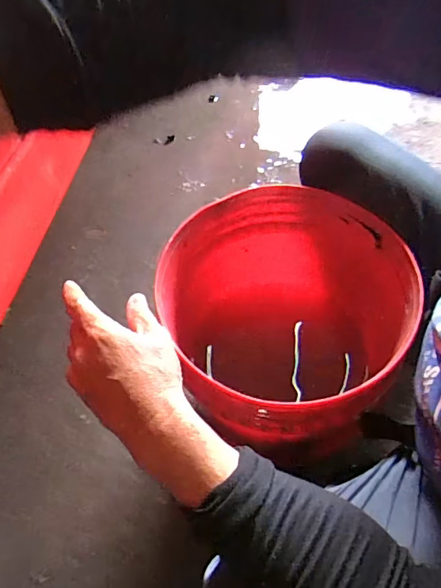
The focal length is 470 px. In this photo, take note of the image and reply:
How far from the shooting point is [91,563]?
0.713 meters

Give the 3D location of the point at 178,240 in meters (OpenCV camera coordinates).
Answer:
(-0.053, -0.067, 0.590)

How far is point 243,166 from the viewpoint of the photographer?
1.179 metres

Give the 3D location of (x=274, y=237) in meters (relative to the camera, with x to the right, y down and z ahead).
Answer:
(0.081, -0.086, 0.700)

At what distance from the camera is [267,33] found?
24.0cm

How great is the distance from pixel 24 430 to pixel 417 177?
0.737 m

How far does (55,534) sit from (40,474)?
96 millimetres

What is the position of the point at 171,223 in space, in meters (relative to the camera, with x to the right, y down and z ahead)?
(-0.119, -0.171, 1.125)

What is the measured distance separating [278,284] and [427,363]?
1.281 ft

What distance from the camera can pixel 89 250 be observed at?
3.423 ft

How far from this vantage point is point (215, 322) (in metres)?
0.837

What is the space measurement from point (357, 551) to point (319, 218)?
45.7cm

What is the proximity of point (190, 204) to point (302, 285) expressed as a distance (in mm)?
478

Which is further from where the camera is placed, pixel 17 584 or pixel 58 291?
pixel 58 291

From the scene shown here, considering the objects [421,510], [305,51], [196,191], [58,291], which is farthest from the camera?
[196,191]

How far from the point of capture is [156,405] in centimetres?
33.6

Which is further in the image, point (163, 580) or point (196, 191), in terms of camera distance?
point (196, 191)

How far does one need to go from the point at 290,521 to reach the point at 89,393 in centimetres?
17.5

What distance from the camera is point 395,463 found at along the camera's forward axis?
457 mm

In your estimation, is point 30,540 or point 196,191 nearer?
point 30,540

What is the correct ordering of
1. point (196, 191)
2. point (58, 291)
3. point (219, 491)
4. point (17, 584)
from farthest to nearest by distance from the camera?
point (196, 191)
point (58, 291)
point (17, 584)
point (219, 491)

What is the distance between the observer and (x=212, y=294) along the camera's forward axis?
787mm

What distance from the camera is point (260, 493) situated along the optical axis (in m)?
0.312
